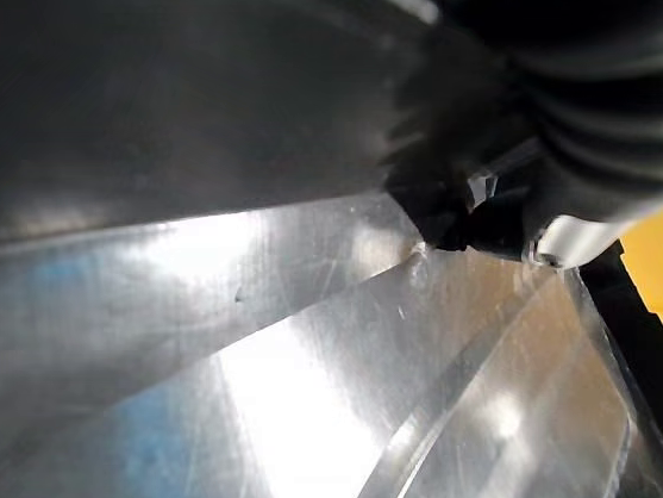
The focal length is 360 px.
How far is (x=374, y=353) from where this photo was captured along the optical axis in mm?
91

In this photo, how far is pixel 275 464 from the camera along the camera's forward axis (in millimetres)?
71

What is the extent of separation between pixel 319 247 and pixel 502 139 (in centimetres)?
4.9

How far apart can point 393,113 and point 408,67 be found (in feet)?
0.039

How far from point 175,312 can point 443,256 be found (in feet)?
0.266

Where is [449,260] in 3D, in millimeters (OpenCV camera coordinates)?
(39, 4, 116)

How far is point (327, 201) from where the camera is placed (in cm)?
9.1

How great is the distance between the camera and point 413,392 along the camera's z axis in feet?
0.315

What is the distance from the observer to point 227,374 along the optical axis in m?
0.070

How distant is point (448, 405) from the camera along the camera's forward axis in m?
0.102

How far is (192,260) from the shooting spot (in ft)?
0.230

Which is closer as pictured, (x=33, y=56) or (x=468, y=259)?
(x=33, y=56)

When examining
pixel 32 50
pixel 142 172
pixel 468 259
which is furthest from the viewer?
pixel 468 259

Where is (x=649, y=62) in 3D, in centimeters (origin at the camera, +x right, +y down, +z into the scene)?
(3.3, -1.9, 3.7)

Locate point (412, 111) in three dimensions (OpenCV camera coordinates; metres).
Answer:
(0.014, -0.024, 0.063)

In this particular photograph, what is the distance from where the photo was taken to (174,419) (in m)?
0.063

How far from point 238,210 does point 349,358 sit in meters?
0.043

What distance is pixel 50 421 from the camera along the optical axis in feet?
0.176

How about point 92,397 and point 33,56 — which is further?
point 92,397

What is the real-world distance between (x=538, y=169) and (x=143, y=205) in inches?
2.87

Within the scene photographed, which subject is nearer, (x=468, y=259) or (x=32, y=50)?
(x=32, y=50)

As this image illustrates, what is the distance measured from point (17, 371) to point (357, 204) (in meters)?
0.074

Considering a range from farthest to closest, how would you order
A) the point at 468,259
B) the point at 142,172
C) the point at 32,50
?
the point at 468,259, the point at 142,172, the point at 32,50
